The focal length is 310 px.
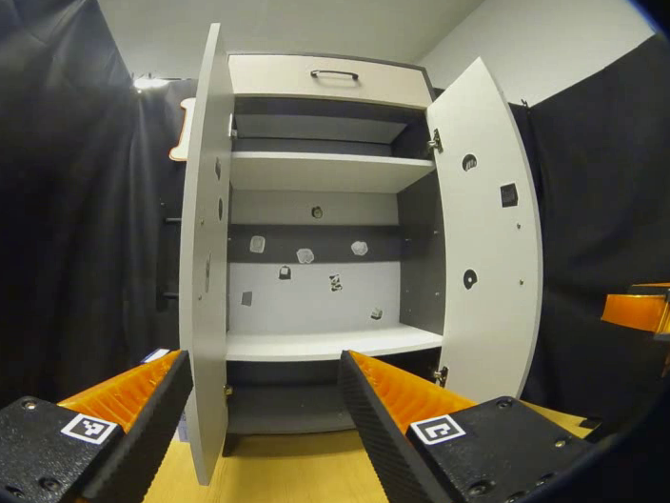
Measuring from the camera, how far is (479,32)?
3.878 ft

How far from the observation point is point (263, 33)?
1384mm

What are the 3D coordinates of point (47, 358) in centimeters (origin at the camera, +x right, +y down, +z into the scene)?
(-67.0, 34.0, 45.2)

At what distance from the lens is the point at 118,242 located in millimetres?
869

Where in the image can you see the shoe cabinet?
(325, 188)

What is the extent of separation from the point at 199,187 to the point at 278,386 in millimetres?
734

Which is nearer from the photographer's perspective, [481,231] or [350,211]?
[481,231]

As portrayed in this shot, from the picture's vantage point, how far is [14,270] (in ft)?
1.222

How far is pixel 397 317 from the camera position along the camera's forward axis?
3.001 feet

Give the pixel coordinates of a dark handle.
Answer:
(335, 71)

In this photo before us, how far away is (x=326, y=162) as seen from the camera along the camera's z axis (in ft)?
2.076

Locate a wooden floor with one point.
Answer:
(277, 484)

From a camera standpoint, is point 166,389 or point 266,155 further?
point 266,155

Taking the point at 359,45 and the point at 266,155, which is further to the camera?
the point at 359,45

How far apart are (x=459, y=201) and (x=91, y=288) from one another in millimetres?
1013

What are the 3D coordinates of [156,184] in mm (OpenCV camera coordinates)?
(-636, -269, 932)

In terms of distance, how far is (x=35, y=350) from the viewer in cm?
41.6

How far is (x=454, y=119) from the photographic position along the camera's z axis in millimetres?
545

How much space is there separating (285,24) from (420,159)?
4.801 ft

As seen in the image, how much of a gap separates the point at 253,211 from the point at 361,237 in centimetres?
32.4
